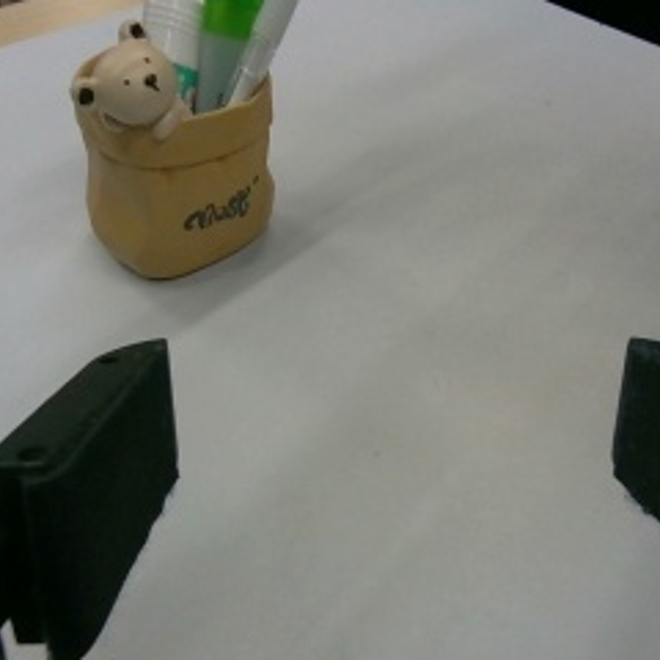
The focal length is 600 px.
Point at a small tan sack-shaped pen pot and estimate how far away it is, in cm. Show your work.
Location: (180, 191)
Opposite edges: (86, 202), (268, 170)
Apparent span = sqrt((268 - 86)^2 + (202 - 170)^2) = 185 px
True span: about 7.9 cm
Distance = focal length * true span / apparent span = 600 * 7.9 / 185 = 25.6 cm
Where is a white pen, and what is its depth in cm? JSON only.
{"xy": [237, 92], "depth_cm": 23.8}
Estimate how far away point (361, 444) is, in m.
0.228
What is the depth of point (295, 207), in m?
0.312
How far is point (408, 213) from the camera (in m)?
0.320
